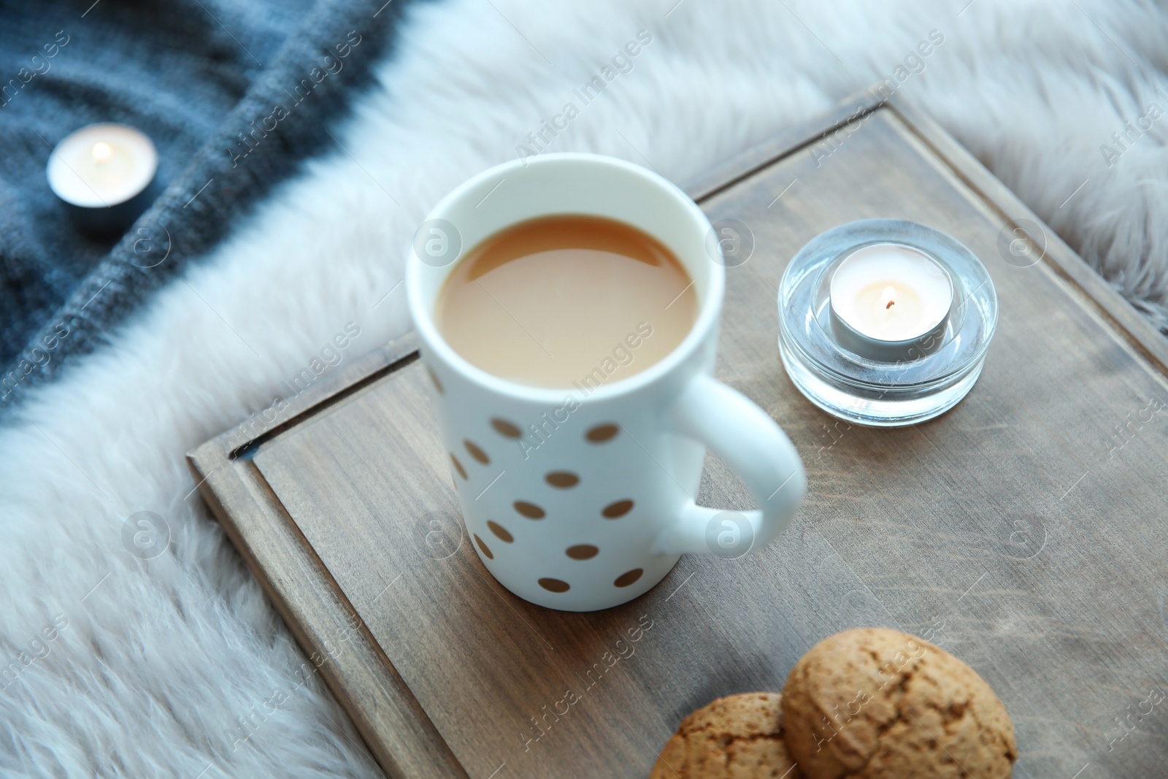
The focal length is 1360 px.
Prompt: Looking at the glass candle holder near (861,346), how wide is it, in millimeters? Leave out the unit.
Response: 71

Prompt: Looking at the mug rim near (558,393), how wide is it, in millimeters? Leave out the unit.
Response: 80

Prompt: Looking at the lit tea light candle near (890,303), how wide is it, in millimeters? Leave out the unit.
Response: 41

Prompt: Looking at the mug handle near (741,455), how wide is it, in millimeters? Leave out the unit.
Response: 32

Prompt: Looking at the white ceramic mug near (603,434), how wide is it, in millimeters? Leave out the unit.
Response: 93

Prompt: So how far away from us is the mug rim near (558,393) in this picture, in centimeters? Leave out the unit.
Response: 33.1

